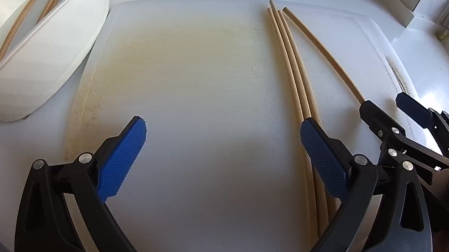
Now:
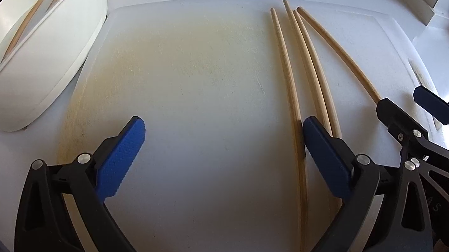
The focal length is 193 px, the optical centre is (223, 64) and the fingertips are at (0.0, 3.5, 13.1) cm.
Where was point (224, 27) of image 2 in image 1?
[219, 23]
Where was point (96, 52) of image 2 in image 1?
[102, 42]
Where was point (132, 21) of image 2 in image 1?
[134, 15]
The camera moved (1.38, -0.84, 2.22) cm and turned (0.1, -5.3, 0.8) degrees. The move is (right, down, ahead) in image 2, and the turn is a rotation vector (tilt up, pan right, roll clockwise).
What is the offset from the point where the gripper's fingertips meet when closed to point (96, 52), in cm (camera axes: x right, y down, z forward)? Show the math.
Match in image 1: (102, 42)
Lens distortion: too large to triangulate
Depth ~ 15.4 cm
Right of the camera ~ -12.0 cm
Down from the camera ~ -1.2 cm
Offset = (right, down, depth) - fingertips = (-12.0, -1.2, 15.4) - (0.0, 3.5, 13.1) = (-12.0, -4.7, 2.3) cm
Between the fingers? no
